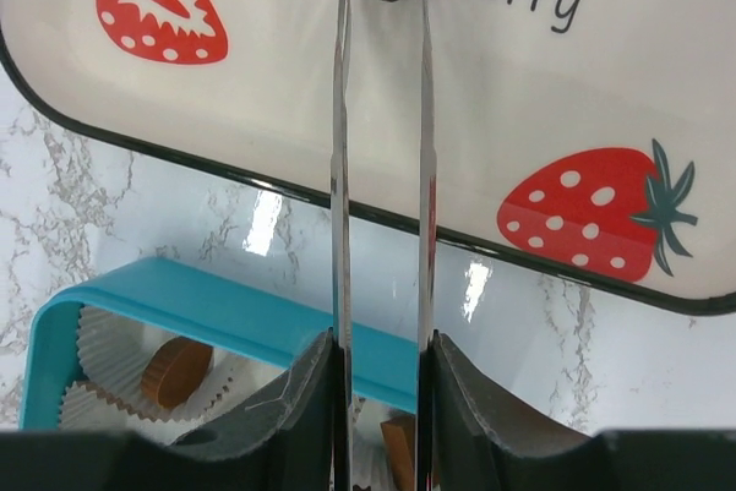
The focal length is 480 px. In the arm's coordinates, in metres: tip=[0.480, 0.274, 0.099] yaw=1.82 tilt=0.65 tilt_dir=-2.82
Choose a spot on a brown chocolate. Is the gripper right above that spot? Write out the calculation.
Brown chocolate: pixel (178, 367)
Spot straight below the gripper: (395, 284)
Error right in the image ≈ -0.100 m
Error up in the image ≈ -0.035 m
Image right, in the arm's axes = (cos(yaw), sin(yaw)) = (cos(1.82), sin(1.82)) = (-0.247, 0.969)
Image up, in the arm's axes = (-sin(yaw), cos(yaw)) = (-0.969, -0.247)
Move = error right × image right + error up × image up = -0.100 × (-0.247, 0.969) + (-0.035) × (-0.969, -0.247) = (0.059, -0.088) m
Target = tip + move = (0.480, 0.274) + (0.059, -0.088) = (0.539, 0.186) m
Length of the move = √(0.059² + (-0.088)²) = 0.106 m
Lined up (within 0.02 m)? 0.106 ≥ 0.02, so no
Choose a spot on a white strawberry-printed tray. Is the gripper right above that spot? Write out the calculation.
White strawberry-printed tray: pixel (610, 112)
Spot straight below the gripper: (395, 284)
Error right in the image ≈ 0.092 m
Error up in the image ≈ 0.077 m
Image right, in the arm's axes = (cos(yaw), sin(yaw)) = (cos(1.82), sin(1.82)) = (-0.247, 0.969)
Image up, in the arm's axes = (-sin(yaw), cos(yaw)) = (-0.969, -0.247)
Move = error right × image right + error up × image up = 0.092 × (-0.247, 0.969) + 0.077 × (-0.969, -0.247) = (-0.097, 0.070) m
Target = tip + move = (0.480, 0.274) + (-0.097, 0.070) = (0.383, 0.344) m
Length of the move = √((-0.097)² + 0.070²) = 0.120 m
Lined up (within 0.02 m)? 0.120 ≥ 0.02, so no
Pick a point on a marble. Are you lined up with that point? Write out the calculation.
Marble: pixel (600, 359)
Spot straight below the gripper: (395, 284)
Error right in the image ≈ 0.100 m
Error up in the image ≈ -0.038 m
Image right, in the arm's axes = (cos(yaw), sin(yaw)) = (cos(1.82), sin(1.82)) = (-0.247, 0.969)
Image up, in the arm's axes = (-sin(yaw), cos(yaw)) = (-0.969, -0.247)
Move = error right × image right + error up × image up = 0.100 × (-0.247, 0.969) + (-0.038) × (-0.969, -0.247) = (0.012, 0.106) m
Target = tip + move = (0.480, 0.274) + (0.012, 0.106) = (0.492, 0.380) m
Length of the move = √(0.012² + 0.106²) = 0.107 m
Lined up (within 0.02 m)? 0.107 ≥ 0.02, so no
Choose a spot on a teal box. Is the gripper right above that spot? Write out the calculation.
Teal box: pixel (164, 294)
Spot straight below the gripper: (395, 284)
Error right in the image ≈ -0.094 m
Error up in the image ≈ 0.004 m
Image right, in the arm's axes = (cos(yaw), sin(yaw)) = (cos(1.82), sin(1.82)) = (-0.247, 0.969)
Image up, in the arm's axes = (-sin(yaw), cos(yaw)) = (-0.969, -0.247)
Move = error right × image right + error up × image up = -0.094 × (-0.247, 0.969) + 0.004 × (-0.969, -0.247) = (0.019, -0.092) m
Target = tip + move = (0.480, 0.274) + (0.019, -0.092) = (0.499, 0.182) m
Length of the move = √(0.019² + (-0.092)²) = 0.094 m
Lined up (within 0.02 m)? 0.094 ≥ 0.02, so no
